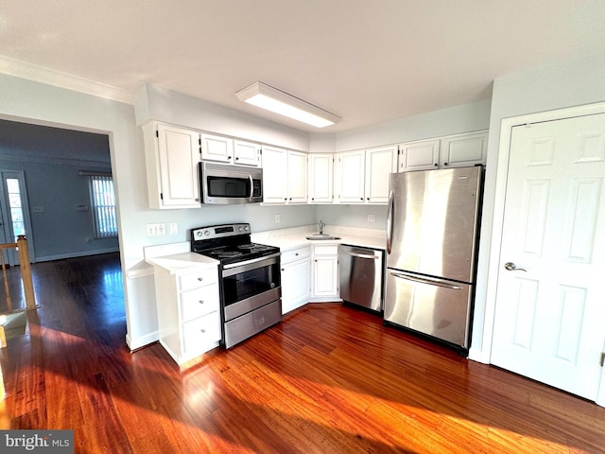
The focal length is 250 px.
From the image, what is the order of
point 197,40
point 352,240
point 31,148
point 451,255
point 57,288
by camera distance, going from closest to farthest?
point 197,40, point 451,255, point 352,240, point 57,288, point 31,148

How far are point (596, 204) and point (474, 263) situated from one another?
2.92ft

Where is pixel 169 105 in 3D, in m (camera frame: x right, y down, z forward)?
(-1.23, -1.12, 2.29)

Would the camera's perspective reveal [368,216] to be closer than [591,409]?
No

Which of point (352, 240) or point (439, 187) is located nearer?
point (439, 187)

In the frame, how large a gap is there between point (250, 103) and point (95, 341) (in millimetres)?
2967

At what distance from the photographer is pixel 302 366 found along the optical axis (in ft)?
7.45

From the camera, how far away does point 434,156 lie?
2893 mm

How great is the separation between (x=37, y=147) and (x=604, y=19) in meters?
7.84

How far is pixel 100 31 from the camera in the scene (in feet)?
4.85

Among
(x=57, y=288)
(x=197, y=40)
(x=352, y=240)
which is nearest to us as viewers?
(x=197, y=40)

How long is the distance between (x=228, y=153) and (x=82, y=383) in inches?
95.8

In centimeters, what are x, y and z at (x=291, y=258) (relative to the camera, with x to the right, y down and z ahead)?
(-14, 41, 319)

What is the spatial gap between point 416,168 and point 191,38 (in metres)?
2.60

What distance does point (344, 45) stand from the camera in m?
1.63

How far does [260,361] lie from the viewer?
234 centimetres

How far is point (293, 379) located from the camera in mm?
2104

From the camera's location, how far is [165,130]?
231 centimetres

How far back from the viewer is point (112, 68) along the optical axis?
6.28 ft

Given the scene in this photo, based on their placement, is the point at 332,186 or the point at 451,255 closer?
the point at 451,255

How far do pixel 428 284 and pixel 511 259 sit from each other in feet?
2.40

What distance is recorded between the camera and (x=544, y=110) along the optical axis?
1894 millimetres

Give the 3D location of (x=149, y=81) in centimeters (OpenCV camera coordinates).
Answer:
(-132, -125, 214)
